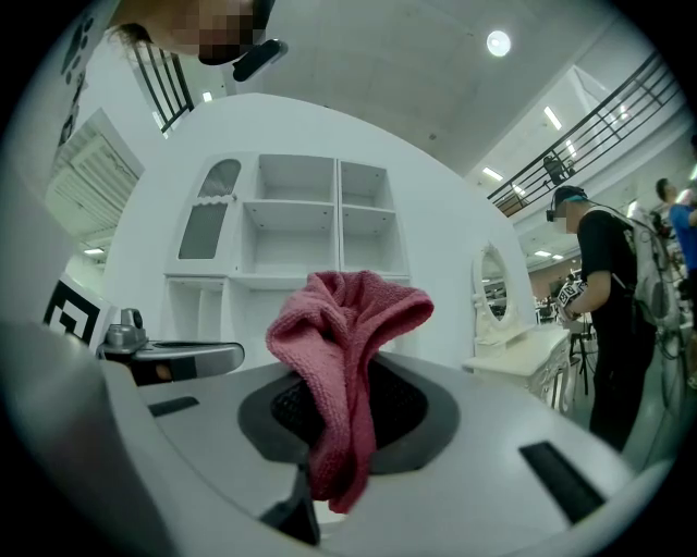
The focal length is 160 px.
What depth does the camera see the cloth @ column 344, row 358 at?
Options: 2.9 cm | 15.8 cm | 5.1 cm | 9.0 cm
9.0 cm
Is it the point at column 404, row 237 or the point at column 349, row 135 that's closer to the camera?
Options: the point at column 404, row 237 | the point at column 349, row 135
the point at column 404, row 237
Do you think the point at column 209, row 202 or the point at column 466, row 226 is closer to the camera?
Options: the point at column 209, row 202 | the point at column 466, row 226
the point at column 209, row 202
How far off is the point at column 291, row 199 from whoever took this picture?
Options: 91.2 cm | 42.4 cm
91.2 cm
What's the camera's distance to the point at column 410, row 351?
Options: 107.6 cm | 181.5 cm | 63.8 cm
63.8 cm
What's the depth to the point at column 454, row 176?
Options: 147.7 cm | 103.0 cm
147.7 cm
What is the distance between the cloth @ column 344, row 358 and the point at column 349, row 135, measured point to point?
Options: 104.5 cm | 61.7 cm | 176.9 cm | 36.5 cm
176.9 cm
